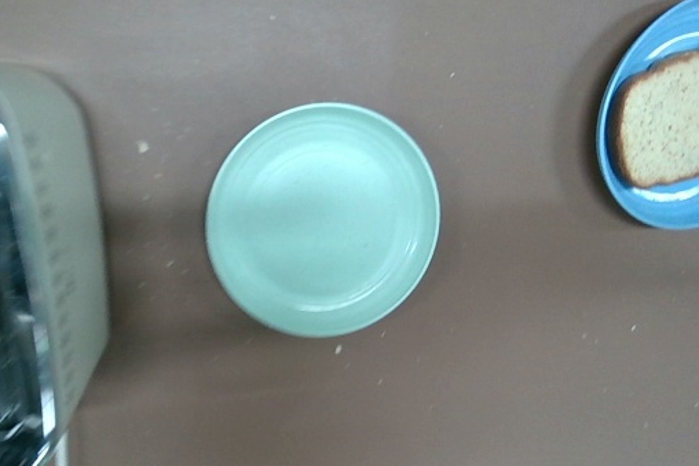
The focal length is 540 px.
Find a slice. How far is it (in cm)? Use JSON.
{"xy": [666, 131], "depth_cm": 46.1}
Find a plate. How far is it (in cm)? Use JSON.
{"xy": [324, 213], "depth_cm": 46.3}
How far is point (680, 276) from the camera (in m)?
0.54
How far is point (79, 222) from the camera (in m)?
0.37
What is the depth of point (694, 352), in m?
0.57
